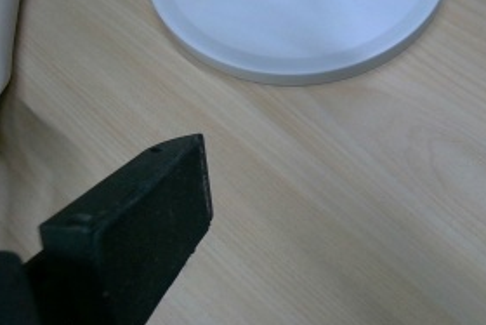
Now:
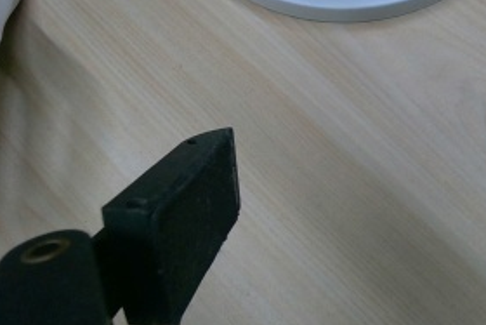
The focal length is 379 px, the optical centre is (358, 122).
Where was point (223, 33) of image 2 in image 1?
[195, 100]
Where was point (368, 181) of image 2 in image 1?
[330, 225]
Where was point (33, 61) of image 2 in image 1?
[19, 135]
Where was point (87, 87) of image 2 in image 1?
[70, 156]
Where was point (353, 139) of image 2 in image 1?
[315, 188]
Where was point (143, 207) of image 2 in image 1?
on the gripper
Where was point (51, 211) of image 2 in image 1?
hidden
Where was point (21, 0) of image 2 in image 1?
[10, 81]
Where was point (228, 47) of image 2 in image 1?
[200, 112]
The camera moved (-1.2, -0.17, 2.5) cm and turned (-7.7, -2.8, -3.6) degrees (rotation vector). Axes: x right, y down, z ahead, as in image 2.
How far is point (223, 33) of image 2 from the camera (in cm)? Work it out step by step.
In image 1: (195, 100)
Lens distortion: small
Without the rotation = (195, 100) rotated by (7.7, 2.8, 3.6) degrees = (217, 39)
Disparity in x = 217 − 223 = -6 px, too small to triangulate
Depth ≈ 19.8 cm
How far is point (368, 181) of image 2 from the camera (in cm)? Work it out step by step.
In image 1: (330, 225)
Lens distortion: small
Without the rotation = (330, 225) rotated by (7.7, 2.8, 3.6) degrees = (344, 170)
Disparity in x = 344 − 368 = -24 px
Pixels from centre = 344 − 358 = -14 px
Depth = (focal length × move right − pixels from centre × move ahead) / disparity = (379 × (-1.2) − (-14) × 2.5) / (-24) = (-454.8 − (-35)) / (-24) = -419.8 / (-24) = 17.5 cm
